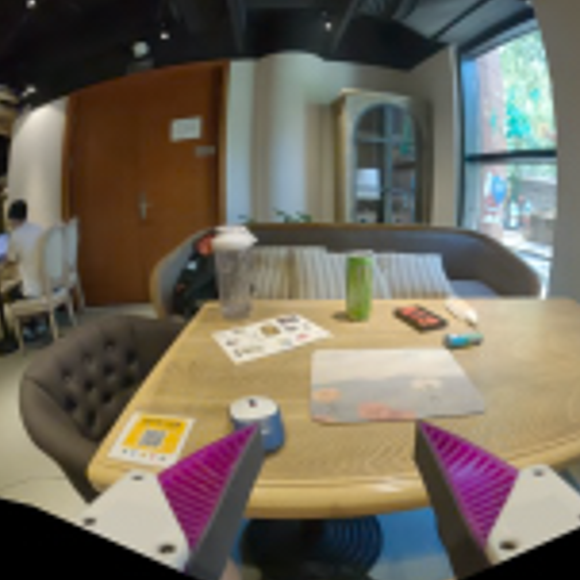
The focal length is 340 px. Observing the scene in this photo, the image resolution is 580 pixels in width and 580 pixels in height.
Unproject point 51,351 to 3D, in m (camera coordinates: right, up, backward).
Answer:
(-0.627, -0.150, -0.691)

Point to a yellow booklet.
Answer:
(151, 435)

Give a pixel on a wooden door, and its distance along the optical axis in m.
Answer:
(144,178), 3.035 m

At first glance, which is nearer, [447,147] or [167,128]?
[447,147]

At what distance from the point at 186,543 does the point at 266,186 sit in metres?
3.147

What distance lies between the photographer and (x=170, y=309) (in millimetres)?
1534

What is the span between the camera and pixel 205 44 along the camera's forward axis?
2.633m

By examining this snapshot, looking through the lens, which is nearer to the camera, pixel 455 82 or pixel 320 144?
pixel 455 82

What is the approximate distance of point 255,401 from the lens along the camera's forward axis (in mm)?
420

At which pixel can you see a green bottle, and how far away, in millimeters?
(359, 286), 745 millimeters

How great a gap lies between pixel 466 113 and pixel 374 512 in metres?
2.929

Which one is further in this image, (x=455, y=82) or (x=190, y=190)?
(x=190, y=190)

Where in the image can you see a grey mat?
[393,382]

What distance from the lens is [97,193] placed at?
299.4 cm

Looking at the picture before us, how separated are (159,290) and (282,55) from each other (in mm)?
2599

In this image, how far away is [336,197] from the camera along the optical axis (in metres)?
3.018

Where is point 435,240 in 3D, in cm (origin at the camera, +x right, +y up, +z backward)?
(80.8, 28.6, -174.3)

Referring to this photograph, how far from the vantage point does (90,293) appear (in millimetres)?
3250

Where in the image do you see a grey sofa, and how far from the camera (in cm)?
(332, 263), 162.5 cm

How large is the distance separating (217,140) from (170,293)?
211.6 centimetres

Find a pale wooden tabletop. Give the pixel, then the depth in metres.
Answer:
[555, 378], 0.446 metres

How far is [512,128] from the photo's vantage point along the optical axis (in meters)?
1.784

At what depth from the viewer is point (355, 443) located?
0.382 m
